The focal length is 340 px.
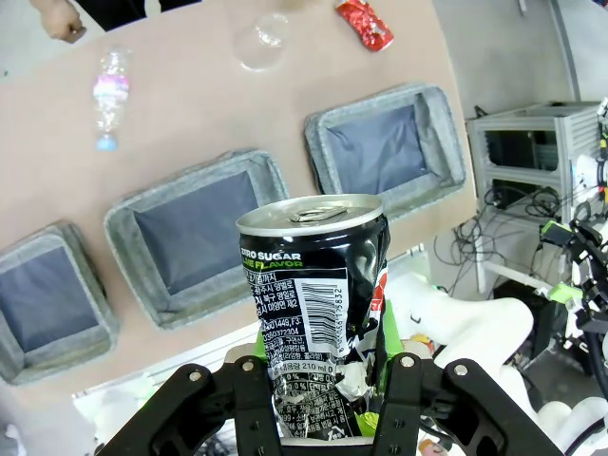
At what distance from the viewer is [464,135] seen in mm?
738

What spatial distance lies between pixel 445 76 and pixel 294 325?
77.3cm

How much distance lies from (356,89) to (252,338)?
2.045 ft

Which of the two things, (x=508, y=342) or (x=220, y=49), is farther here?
(x=508, y=342)

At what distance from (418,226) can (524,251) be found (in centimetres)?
203.9

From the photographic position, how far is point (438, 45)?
0.668 meters

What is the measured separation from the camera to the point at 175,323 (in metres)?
0.529

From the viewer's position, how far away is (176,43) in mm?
492

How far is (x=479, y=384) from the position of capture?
0.091 metres

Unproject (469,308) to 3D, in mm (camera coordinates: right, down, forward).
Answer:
(359, 166, 693)

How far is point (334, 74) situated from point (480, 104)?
170.8 centimetres

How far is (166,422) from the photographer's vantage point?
0.274 feet

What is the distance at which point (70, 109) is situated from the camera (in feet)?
1.487

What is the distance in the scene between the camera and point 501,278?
7.180ft

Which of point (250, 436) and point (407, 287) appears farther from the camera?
point (407, 287)

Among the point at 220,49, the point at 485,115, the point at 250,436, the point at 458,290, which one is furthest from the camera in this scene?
the point at 458,290

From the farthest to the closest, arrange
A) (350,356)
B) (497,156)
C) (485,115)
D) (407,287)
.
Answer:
(485,115) > (497,156) > (407,287) > (350,356)

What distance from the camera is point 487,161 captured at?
1.709 metres

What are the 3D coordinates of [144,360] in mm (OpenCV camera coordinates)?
(-317, 249, 593)

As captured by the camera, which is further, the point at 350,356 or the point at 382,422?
the point at 350,356

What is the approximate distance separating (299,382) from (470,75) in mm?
2215

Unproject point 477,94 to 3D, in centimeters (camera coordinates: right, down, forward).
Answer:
(105.8, -86.1, 184.8)

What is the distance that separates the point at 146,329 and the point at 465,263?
195.0 centimetres
